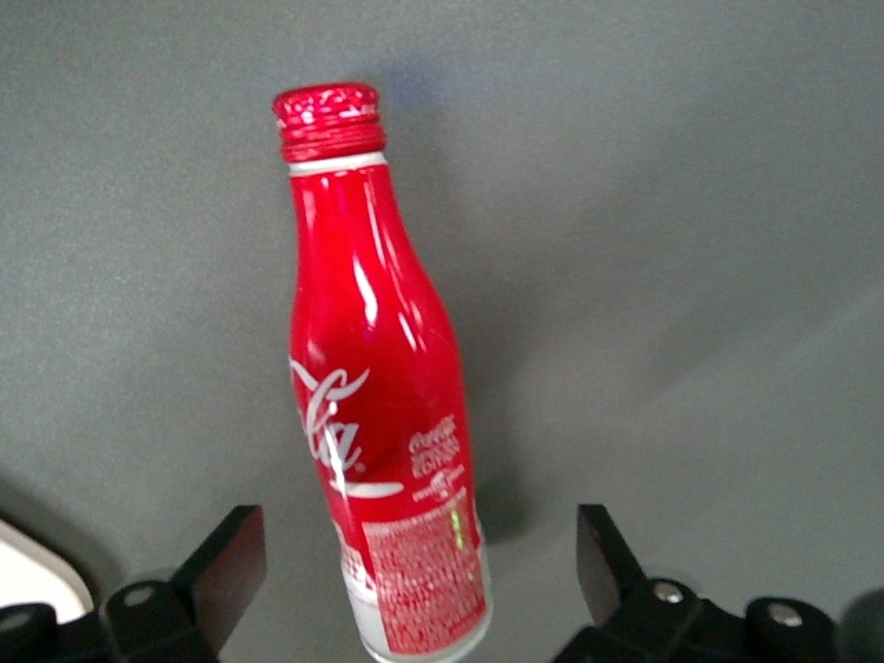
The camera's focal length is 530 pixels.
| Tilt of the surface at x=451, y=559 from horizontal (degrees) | 32 |
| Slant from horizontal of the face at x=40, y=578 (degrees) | 3 |
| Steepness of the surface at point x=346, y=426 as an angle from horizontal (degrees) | 7 |
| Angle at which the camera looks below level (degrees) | 71 |
